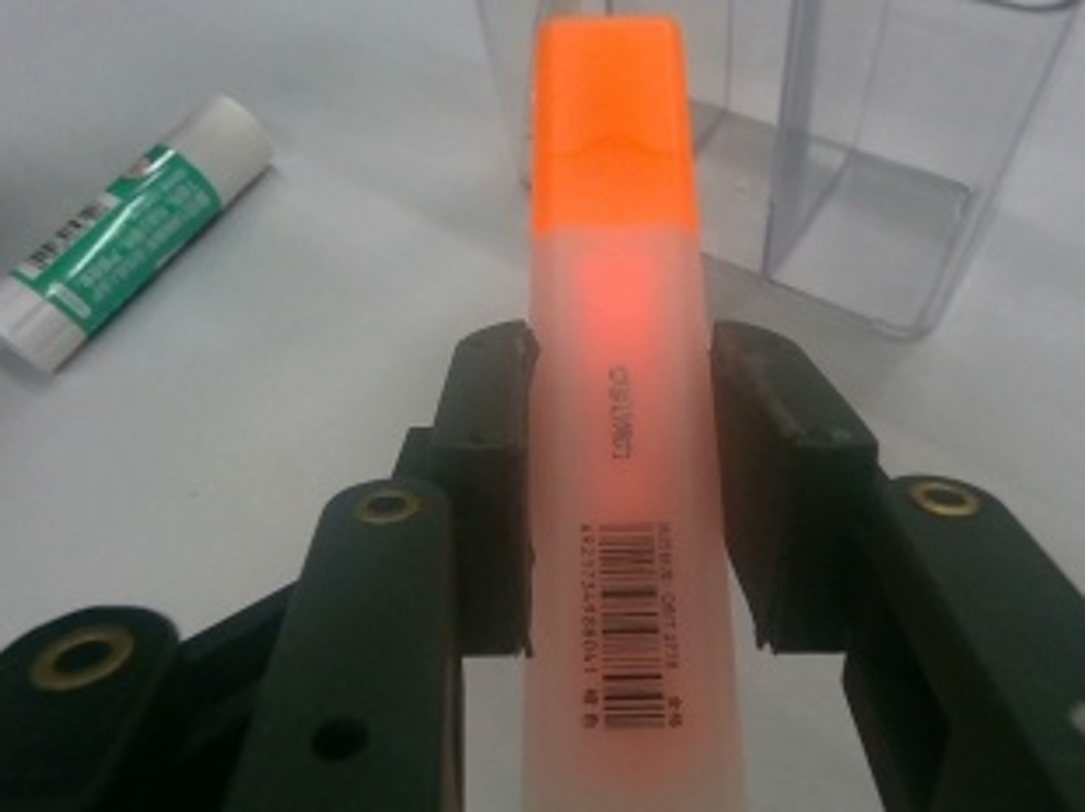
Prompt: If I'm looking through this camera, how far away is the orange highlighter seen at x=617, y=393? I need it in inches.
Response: The depth is 3 in.

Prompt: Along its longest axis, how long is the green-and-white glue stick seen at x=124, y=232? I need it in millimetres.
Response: I make the green-and-white glue stick seen at x=124, y=232 about 98 mm.

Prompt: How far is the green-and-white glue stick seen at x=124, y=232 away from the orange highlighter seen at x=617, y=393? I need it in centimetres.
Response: Looks like 19 cm.

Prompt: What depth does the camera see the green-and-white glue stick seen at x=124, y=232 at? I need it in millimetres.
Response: Roughly 216 mm.

